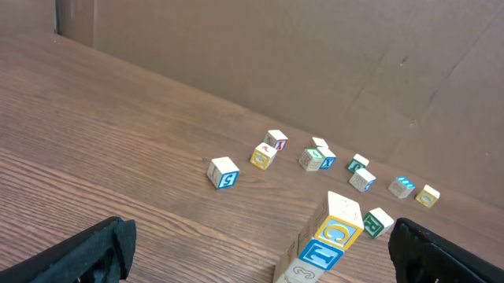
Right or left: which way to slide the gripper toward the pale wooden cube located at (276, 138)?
right
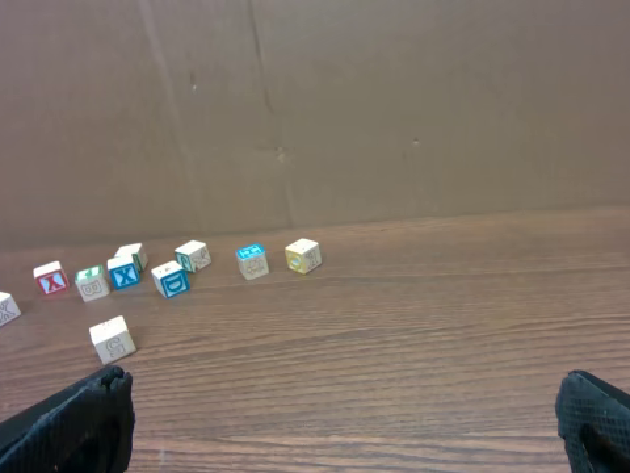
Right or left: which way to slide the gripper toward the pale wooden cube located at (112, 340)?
left
